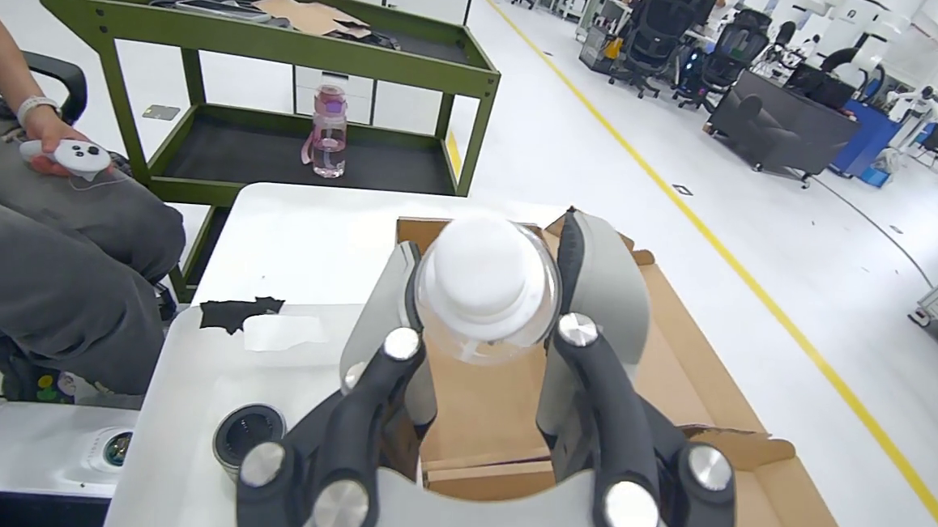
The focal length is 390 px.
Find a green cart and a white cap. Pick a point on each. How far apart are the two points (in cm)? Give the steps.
Green cart: pixel (219, 149), depth ≈ 92.5 cm
White cap: pixel (496, 300), depth ≈ 9.6 cm
Gap across the image ≈ 73.7 cm
Depth gap = 92.5 − 9.6 = 82.9 cm
Straight-line distance = √(gap across the image² + depth gap²) = √(73.7² + 82.9²) = 110.9 cm
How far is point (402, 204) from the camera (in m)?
0.661
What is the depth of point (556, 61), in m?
4.076
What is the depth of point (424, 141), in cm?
116.3
